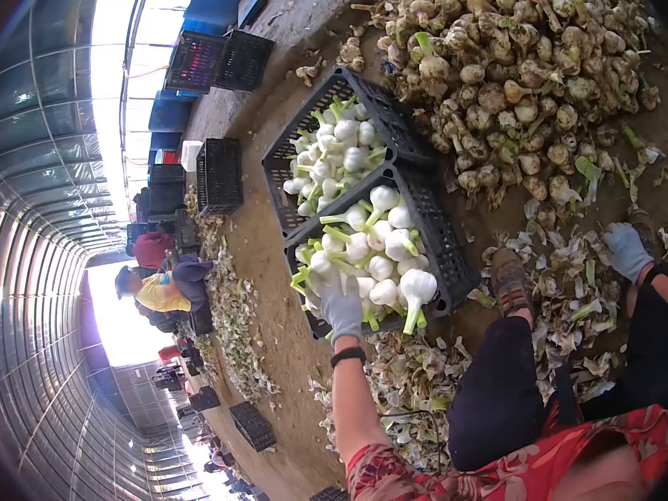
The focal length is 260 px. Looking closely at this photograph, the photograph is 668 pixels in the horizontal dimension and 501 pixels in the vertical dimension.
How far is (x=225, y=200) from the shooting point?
4.812ft

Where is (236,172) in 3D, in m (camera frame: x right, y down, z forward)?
(-0.589, -0.470, 1.426)

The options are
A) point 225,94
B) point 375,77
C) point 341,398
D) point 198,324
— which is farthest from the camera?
point 198,324

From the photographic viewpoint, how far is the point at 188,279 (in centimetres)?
169.4

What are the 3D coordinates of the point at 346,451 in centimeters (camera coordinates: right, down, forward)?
(1.5, 29.5, 29.1)

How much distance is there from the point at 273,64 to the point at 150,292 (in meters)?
1.740

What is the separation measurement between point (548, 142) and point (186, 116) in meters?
3.387

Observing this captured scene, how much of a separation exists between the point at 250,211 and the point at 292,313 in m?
0.631

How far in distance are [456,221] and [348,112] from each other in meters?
0.387

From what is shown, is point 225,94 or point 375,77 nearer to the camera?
point 375,77

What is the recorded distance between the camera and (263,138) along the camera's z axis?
121.3 centimetres

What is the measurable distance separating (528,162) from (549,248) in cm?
19.8

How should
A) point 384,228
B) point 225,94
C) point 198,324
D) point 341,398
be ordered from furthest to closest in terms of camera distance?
point 198,324
point 225,94
point 384,228
point 341,398

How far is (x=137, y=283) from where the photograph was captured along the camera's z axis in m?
1.582

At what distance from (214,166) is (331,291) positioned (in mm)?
1270

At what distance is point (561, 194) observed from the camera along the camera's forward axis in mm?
355

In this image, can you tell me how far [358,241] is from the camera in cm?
53.2

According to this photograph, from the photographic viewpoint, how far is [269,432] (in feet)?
5.744

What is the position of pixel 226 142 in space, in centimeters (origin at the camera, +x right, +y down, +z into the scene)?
(-67.6, -67.4, 140.9)

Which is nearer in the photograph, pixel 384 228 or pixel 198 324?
pixel 384 228

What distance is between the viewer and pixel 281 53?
33.07 inches

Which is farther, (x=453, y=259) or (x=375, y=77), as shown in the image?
(x=375, y=77)

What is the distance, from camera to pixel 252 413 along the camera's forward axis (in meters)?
1.840
